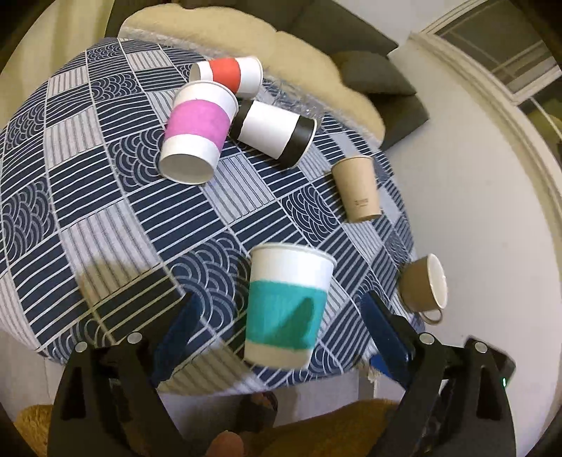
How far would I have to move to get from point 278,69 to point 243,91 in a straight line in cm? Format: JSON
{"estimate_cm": 46.4}
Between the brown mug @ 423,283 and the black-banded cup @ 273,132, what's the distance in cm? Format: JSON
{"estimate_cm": 31.2}
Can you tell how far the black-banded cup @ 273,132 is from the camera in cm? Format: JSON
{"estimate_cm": 22.7}
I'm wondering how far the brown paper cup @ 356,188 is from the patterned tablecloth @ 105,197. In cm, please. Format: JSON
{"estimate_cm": 30.1}
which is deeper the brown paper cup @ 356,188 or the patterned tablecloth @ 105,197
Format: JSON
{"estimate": "brown paper cup"}
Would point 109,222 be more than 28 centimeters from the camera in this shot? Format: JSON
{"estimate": false}
